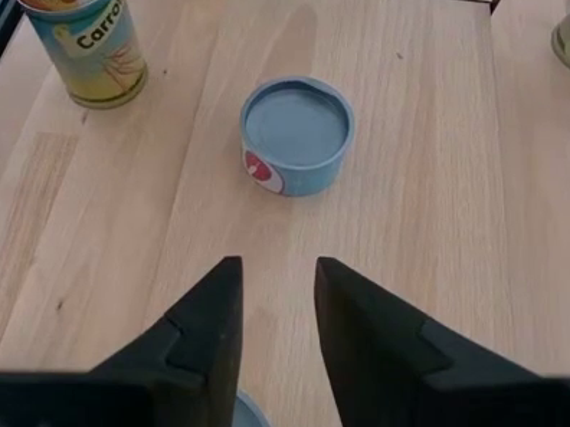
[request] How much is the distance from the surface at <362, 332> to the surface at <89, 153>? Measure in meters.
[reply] around 0.311 meters
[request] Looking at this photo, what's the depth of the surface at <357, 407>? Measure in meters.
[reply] around 0.082 meters
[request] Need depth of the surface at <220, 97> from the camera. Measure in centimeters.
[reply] around 31.2 centimeters
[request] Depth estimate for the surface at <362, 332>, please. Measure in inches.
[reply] around 3.1 inches
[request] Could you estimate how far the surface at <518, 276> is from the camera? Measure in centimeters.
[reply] around 32.3 centimeters
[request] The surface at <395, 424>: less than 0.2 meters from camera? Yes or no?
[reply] yes
